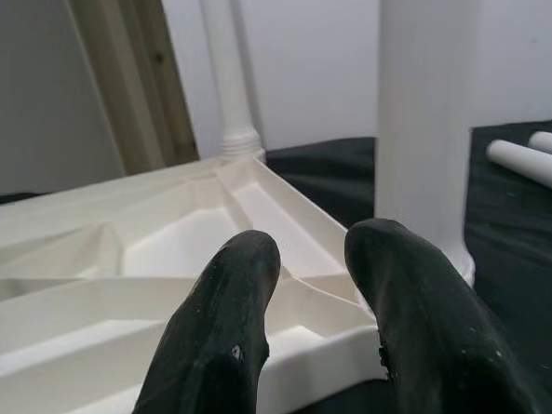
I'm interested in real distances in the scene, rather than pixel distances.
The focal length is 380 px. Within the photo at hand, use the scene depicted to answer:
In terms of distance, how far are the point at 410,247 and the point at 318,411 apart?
0.117 metres

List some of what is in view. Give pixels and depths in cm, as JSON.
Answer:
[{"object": "loose legs", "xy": [543, 160], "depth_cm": 35.1}]

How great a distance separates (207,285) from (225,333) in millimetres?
12

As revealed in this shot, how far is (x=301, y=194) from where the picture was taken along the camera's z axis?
0.313m

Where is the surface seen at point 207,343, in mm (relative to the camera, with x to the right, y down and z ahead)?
(-11, 22, 61)

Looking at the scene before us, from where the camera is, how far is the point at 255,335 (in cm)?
6.8

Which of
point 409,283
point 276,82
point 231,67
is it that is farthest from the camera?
point 276,82

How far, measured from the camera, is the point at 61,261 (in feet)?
0.979

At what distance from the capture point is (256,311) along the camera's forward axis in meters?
0.070

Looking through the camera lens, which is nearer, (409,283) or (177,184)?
(409,283)

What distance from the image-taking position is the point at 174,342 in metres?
0.063

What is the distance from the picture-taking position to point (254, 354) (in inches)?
2.60

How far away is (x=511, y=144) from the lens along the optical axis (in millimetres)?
401

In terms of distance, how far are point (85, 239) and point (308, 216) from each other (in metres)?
0.184

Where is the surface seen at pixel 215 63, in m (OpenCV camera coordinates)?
(-0.067, -0.159, 0.415)

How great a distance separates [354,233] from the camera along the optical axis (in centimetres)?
9.8

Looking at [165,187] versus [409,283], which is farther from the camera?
[165,187]

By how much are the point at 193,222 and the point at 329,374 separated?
0.855ft
